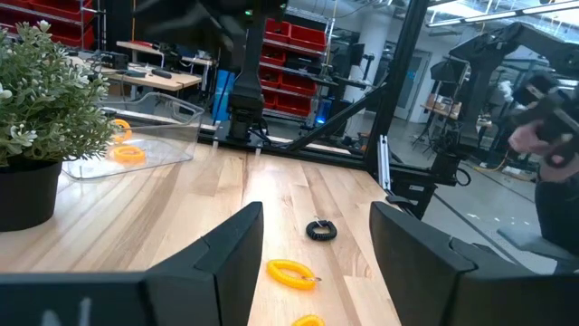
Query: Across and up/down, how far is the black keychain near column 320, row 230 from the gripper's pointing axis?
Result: 3 cm right, then 20 cm down
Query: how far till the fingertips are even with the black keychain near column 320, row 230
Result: 31 cm
